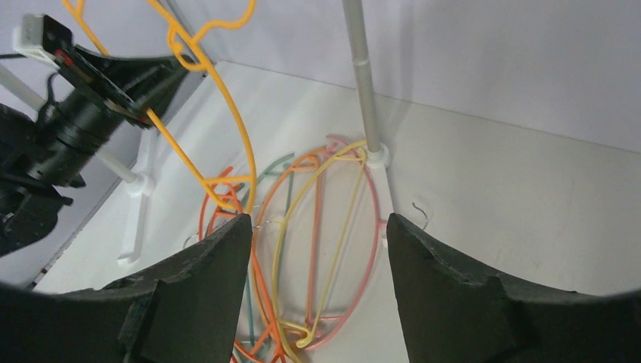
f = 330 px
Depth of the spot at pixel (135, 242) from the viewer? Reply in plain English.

About 0.66 metres.

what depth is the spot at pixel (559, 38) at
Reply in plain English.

The depth is 0.47 metres.

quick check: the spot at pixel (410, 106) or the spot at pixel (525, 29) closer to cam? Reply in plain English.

It looks like the spot at pixel (525, 29) is nearer.

